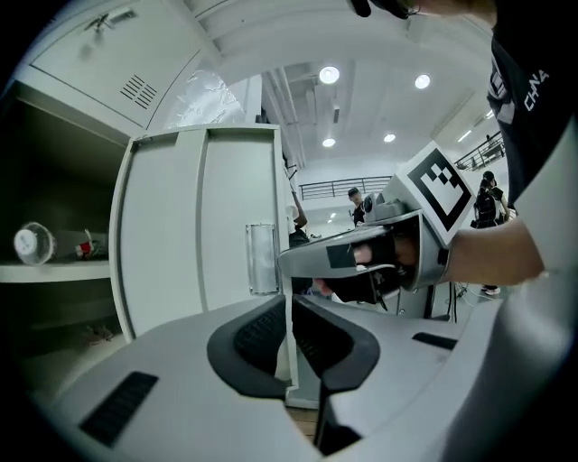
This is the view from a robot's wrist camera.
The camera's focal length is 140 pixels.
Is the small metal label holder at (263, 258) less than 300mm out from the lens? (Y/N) Y
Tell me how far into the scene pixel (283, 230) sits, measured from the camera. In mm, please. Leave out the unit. 163
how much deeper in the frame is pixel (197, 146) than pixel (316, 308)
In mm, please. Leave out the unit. 69
